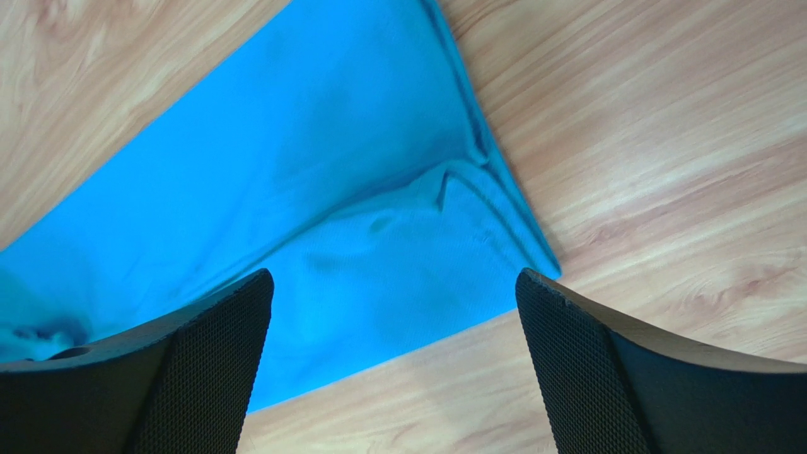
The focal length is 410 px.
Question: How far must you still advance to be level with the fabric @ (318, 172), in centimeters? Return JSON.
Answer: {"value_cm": 9.6}

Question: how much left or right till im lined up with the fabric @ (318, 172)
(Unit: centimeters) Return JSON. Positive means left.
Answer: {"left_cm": 4.7}

